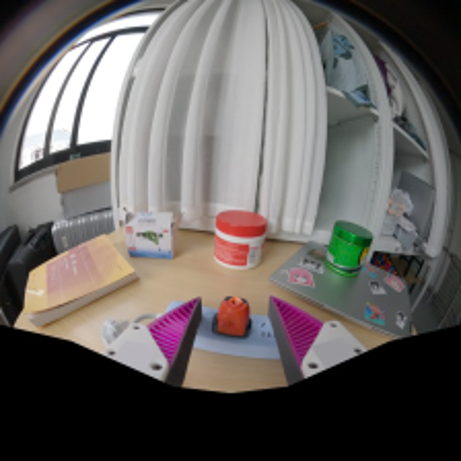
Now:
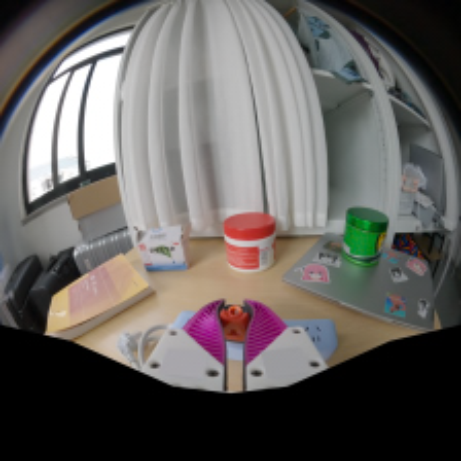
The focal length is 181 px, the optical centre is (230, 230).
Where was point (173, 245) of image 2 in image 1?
[162, 233]
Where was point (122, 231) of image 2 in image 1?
[104, 211]
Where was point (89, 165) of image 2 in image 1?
[80, 140]
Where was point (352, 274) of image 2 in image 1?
[335, 282]
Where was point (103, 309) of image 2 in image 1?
[84, 292]
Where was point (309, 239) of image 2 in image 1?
[293, 245]
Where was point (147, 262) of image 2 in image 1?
[131, 246]
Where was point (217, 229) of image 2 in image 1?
[204, 223]
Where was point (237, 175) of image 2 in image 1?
[234, 173]
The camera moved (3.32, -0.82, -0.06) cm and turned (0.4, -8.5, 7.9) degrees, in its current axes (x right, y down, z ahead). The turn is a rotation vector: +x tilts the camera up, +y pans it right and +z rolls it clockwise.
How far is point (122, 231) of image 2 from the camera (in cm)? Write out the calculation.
In image 1: (104, 211)
Lens distortion: too large to triangulate
Depth ≈ 67.2 cm
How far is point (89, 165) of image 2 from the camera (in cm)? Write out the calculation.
In image 1: (80, 140)
Lens distortion: too large to triangulate
Depth ≈ 79.2 cm
